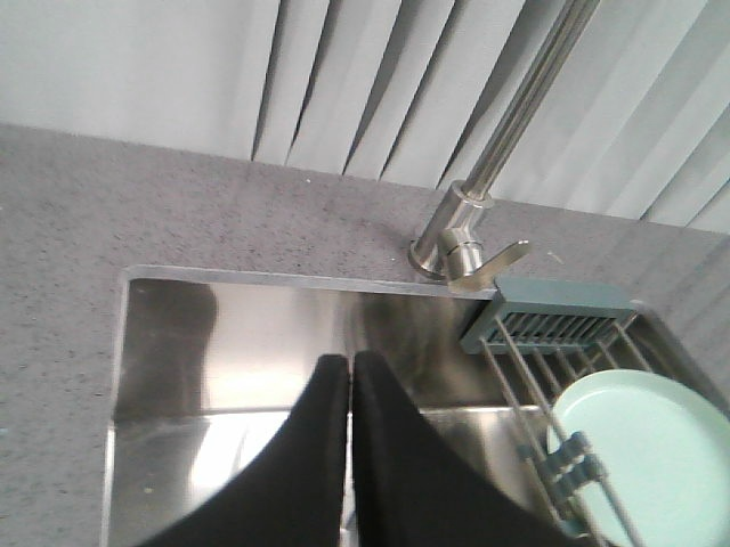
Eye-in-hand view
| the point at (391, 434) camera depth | 8 centimetres |
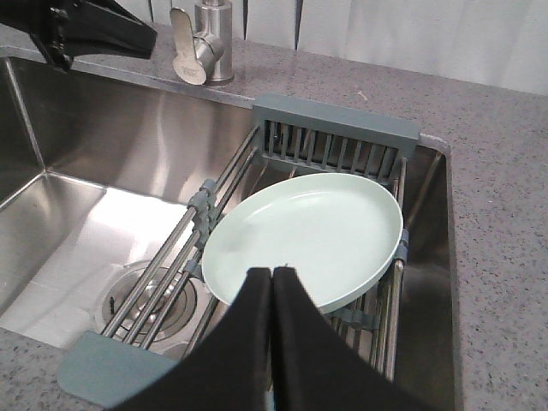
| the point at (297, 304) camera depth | 10 centimetres |
